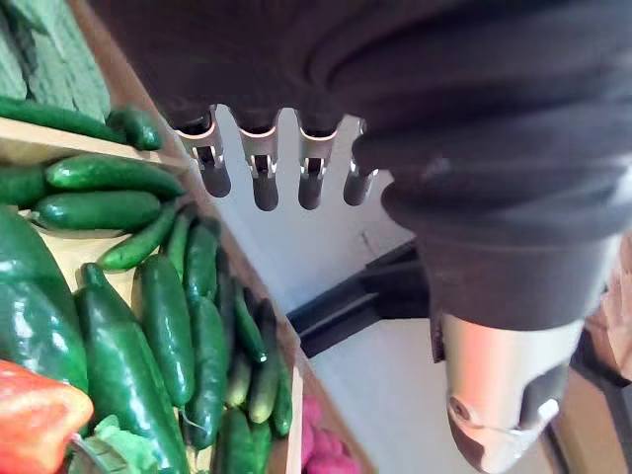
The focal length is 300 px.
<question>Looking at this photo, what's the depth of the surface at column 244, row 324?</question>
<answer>43.8 cm</answer>
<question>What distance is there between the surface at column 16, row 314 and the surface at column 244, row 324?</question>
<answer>27.7 cm</answer>
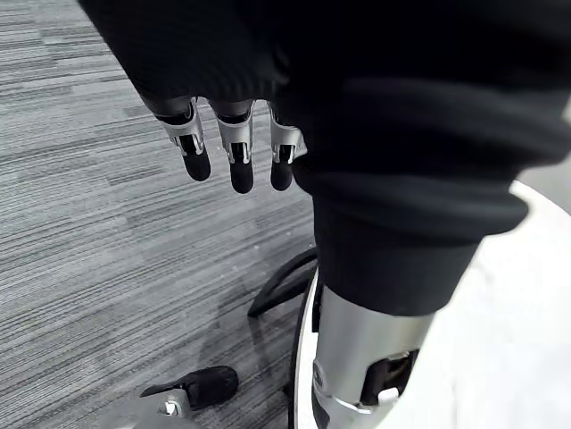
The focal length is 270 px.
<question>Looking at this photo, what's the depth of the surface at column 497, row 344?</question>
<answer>36.3 cm</answer>
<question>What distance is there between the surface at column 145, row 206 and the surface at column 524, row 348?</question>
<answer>78.3 cm</answer>
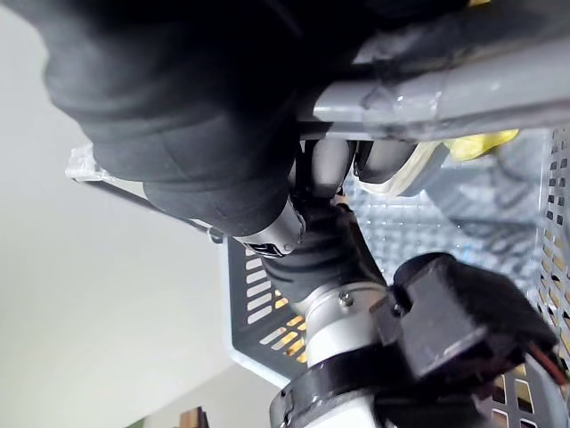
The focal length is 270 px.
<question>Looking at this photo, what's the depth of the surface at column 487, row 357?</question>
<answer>11.0 cm</answer>
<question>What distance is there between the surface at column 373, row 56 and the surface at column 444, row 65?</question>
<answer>2.0 cm</answer>
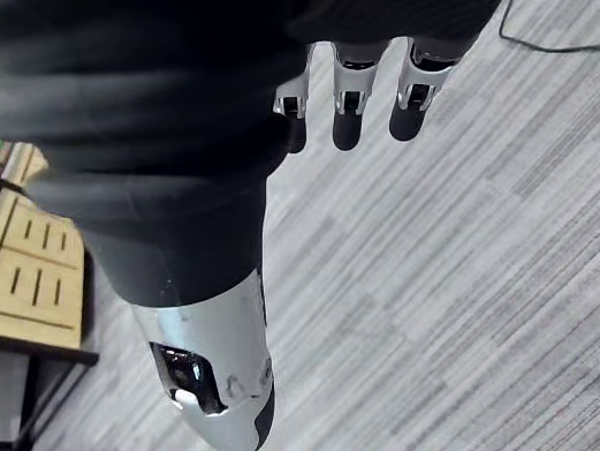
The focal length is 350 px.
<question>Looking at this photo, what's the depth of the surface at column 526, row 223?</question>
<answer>64.9 cm</answer>
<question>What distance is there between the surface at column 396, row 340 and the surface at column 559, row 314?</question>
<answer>28.2 cm</answer>
